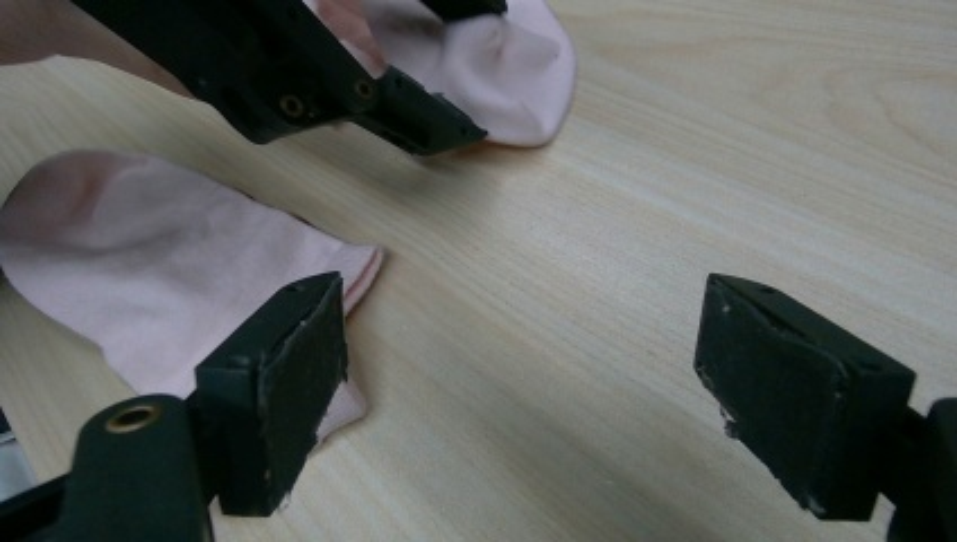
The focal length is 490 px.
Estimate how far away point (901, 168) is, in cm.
13.6
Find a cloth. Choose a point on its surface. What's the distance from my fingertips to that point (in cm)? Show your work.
Where the fingertips would meet: at (516, 299), depth ≈ 11.2 cm
Cloth: at (147, 254), depth ≈ 19.5 cm
Ahead = object depth - fingertip depth = 19.5 - 11.2 = 8.3 cm
Right of the fingertips ≈ -14.1 cm
Down from the fingertips ≈ -1.3 cm
Straight-line distance = sqrt(ahead^2 + right^2 + down^2) = sqrt(8.3^2 + (-14.1)^2 + (-1.3)^2) = 16.4 cm
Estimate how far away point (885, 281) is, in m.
0.124
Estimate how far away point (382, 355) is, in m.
0.151
